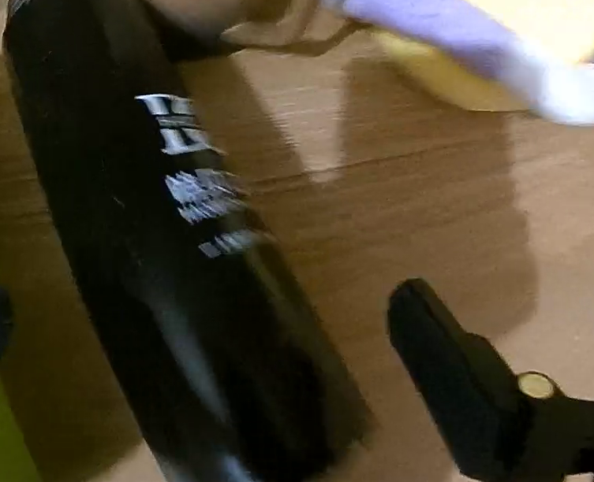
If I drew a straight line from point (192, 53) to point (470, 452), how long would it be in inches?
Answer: 8.2 in
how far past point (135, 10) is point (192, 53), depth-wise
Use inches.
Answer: 2.2 in
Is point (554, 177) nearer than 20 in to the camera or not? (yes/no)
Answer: yes
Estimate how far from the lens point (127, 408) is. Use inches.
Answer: 6.3 in
